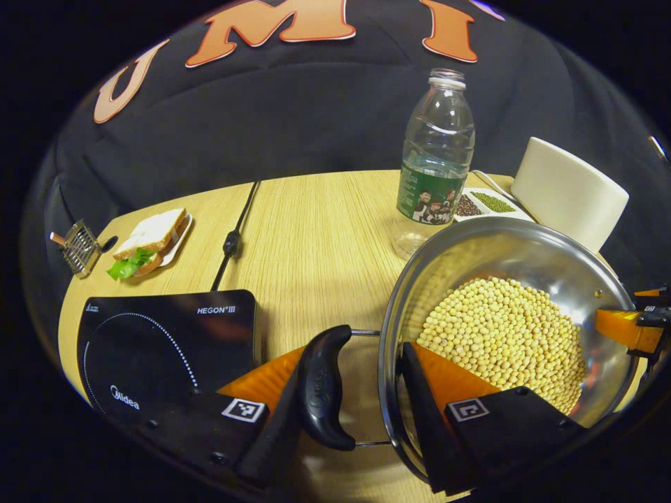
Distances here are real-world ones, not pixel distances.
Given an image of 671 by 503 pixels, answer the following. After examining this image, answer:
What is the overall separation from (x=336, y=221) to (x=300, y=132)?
0.231 m

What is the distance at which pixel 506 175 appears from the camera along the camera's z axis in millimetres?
394

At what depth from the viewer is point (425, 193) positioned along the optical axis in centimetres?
17.5

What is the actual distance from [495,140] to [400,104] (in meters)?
0.221

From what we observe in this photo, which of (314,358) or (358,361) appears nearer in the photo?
(314,358)

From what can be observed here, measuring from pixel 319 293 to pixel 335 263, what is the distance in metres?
0.046

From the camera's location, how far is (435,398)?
0.219 feet

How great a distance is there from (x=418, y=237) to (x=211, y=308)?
0.673 feet

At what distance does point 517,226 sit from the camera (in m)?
0.151

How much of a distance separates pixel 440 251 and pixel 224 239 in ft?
0.882

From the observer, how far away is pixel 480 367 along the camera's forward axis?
0.123 metres

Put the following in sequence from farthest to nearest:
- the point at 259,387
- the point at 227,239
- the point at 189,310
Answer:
the point at 227,239 → the point at 189,310 → the point at 259,387

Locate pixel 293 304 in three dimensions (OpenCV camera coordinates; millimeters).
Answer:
(-40, 55, 200)

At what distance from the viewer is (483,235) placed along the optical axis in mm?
153

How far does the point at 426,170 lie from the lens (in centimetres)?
16.1

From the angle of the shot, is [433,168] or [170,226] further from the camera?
[170,226]

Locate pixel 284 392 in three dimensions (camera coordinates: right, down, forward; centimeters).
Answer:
(-2.4, 7.1, 7.9)

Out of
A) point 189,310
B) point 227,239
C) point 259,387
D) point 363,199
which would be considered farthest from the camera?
point 363,199

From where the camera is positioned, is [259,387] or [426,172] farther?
[426,172]

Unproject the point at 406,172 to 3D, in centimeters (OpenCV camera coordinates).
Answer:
(6.1, -7.9, 17.9)

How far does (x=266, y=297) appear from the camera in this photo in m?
0.209

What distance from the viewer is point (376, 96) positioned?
1.009 ft

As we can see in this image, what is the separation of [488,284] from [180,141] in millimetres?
600
